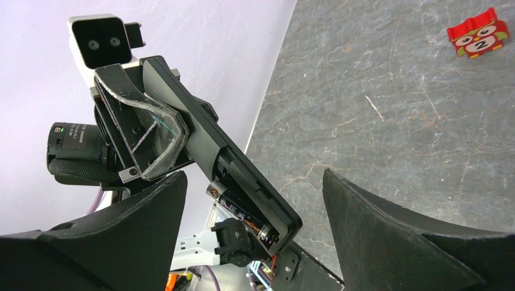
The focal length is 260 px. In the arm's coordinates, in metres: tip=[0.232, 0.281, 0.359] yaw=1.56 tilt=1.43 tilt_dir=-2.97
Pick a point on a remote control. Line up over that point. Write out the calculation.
Remote control: pixel (243, 167)
Where the gripper would land: (253, 176)
Error right in the picture: about 0.008 m, ignoring height (the point only appears left of the landing spot because of the viewpoint)
Error up in the picture: about 0.000 m
Picture right, in the arm's axes = (cos(yaw), sin(yaw)) = (cos(1.56), sin(1.56)) = (0.011, 1.000)
Picture up, in the arm's axes = (-sin(yaw), cos(yaw)) = (-1.000, 0.011)
Move = error right * picture right + error up * picture up = 0.008 * (0.011, 1.000) + 0.000 * (-1.000, 0.011) = (0.000, 0.008) m
Goal = tip + move = (0.232, 0.281) + (0.000, 0.008) = (0.232, 0.289) m
Distance to move = sqrt(0.000^2 + 0.008^2) = 0.008 m
Lined up before moving (within 0.02 m)? 0.008 < 0.02, so yes
